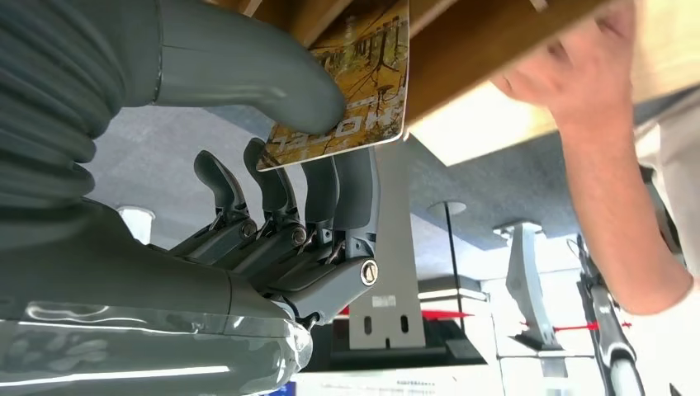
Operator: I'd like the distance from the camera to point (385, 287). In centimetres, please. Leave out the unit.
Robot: 91.2
